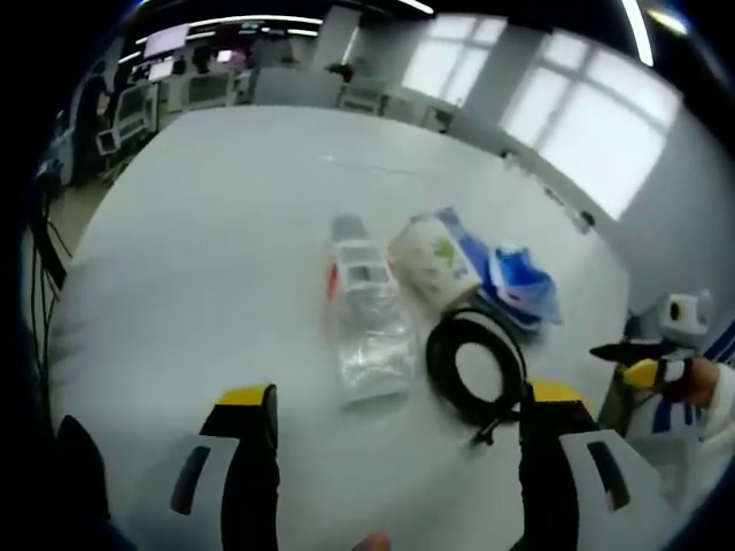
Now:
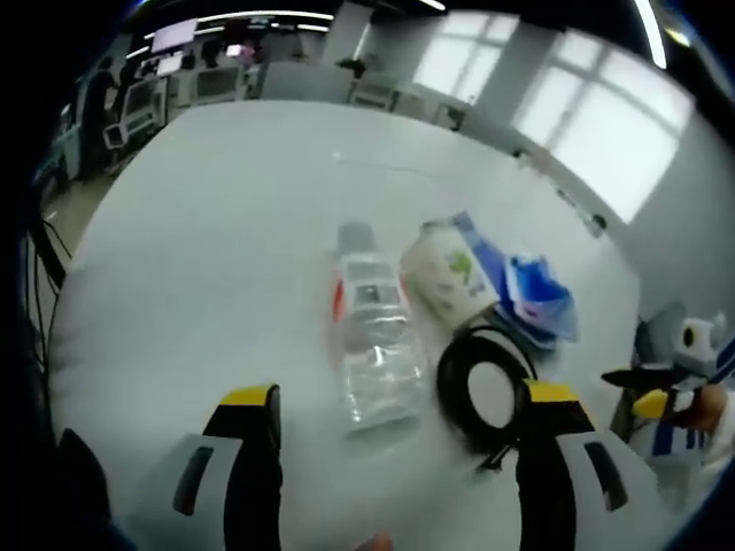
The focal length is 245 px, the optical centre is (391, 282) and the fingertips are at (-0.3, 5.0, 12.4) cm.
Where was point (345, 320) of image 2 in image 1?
[340, 296]
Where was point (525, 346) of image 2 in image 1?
[510, 328]
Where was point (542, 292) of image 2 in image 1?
[524, 277]
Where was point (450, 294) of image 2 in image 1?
[435, 277]
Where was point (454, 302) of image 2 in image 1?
[439, 285]
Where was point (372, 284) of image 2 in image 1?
[364, 265]
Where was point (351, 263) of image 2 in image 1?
[345, 247]
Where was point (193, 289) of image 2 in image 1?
[192, 281]
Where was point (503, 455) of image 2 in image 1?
[493, 427]
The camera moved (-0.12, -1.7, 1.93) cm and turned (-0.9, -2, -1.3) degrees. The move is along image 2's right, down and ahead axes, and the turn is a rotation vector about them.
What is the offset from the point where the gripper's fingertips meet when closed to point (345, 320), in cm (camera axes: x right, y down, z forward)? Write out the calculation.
Same point in image 1: (340, 296)
Lens distortion: small
With the camera's turn undone = (340, 296) rotated by (0.9, 2, 1.3) degrees = (349, 291)
Shift in y = 291 − 320 = -29 px
Pixels from centre = 291 − 282 = 9 px
Depth = (focal length × move down − pixels from centre × move ahead) ÷ shift = (245 × (-1.7) − 9 × 1.93) ÷ (-29) = (-416.5 − 17.37) ÷ (-29) = -433.87 ÷ (-29) = 15.0 cm
Right of the camera = (x − centre x) × depth ÷ focal length = (345 − 391) × 15.0 ÷ 245 = -2.8 cm
Down from the camera = (y − centre y) × depth ÷ focal length = (320 − 282) × 15.0 ÷ 245 = 2.3 cm
Offset = (right, down, depth) − fingertips = (-2.8, 2.3, 15.0) − (-0.3, 5.0, 12.4) = (-2.5, -2.7, 2.6) cm
Between the fingers? no
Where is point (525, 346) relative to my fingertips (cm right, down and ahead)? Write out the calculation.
Same point in image 1: (510, 328)
Lens distortion: too large to triangulate
Depth by eye ≈ 24.9 cm
Right of the camera ≈ 15.7 cm
Down from the camera ≈ 7.4 cm
Offset = (right, down, depth) − fingertips = (15.7, 7.4, 24.9) − (-0.3, 5.0, 12.4) = (16.0, 2.4, 12.5) cm
Between the fingers? no
